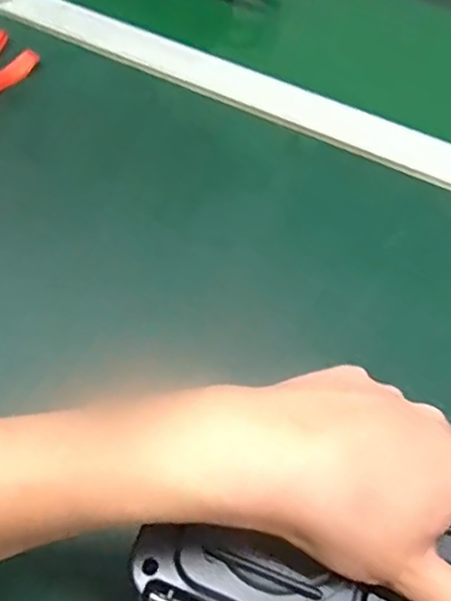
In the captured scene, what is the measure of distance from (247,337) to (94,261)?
4.89 inches

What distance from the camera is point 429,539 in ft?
0.781

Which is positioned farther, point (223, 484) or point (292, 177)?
point (292, 177)

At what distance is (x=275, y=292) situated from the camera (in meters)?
0.440

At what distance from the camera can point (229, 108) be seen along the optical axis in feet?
1.669

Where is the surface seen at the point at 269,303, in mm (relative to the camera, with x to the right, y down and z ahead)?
(29, 2, 438)

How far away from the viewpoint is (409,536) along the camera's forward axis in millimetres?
234

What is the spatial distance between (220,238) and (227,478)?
25.6 centimetres

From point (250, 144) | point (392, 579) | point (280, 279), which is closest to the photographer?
point (392, 579)

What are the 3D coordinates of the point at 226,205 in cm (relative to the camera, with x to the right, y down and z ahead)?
(0.0, -6.8, 45.9)

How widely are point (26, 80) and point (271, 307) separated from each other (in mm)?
287

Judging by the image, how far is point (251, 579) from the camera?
25.6 cm

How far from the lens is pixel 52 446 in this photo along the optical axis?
234 mm

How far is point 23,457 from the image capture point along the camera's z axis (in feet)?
0.763

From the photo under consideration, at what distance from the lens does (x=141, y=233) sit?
1.492 ft

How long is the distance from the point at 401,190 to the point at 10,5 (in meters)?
0.399

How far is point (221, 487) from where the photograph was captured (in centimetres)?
21.6

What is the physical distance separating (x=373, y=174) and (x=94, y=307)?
0.228m

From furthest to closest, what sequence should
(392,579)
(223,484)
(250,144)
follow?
(250,144) > (392,579) > (223,484)

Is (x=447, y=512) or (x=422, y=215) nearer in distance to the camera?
(x=447, y=512)

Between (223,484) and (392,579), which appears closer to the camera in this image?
(223,484)

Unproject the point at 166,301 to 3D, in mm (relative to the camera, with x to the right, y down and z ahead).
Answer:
(-42, 0, 452)

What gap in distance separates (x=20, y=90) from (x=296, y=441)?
41.5 centimetres
